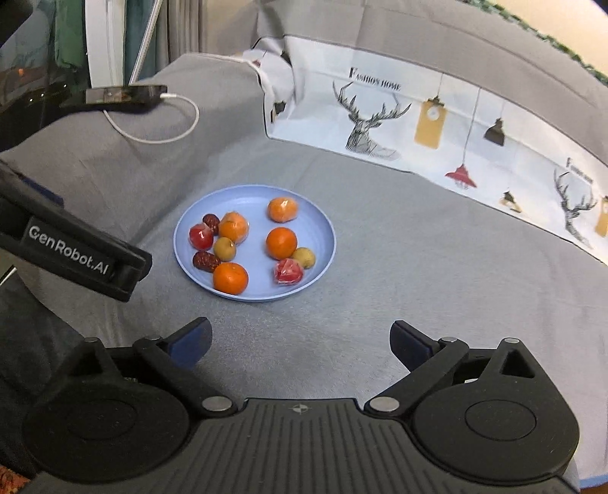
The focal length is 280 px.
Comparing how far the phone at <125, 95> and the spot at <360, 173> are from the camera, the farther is the spot at <360, 173>.
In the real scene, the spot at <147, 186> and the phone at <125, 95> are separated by six inches, point to point.
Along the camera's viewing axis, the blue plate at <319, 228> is fifteen inches out.
